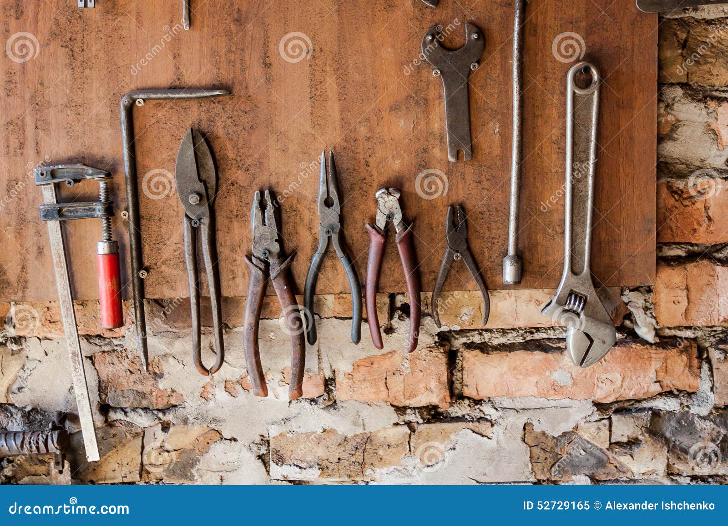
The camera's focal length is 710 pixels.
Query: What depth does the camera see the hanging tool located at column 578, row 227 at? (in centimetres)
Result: 68.3 centimetres.
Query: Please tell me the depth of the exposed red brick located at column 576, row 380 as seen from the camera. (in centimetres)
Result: 75.9 centimetres.
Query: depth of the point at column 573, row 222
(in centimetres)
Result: 68.1 centimetres.
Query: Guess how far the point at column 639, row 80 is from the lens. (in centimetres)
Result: 67.9 centimetres.
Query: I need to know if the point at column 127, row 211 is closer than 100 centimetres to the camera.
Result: Yes.
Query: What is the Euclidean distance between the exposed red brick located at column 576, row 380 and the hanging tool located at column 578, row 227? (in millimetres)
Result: 177 millimetres.
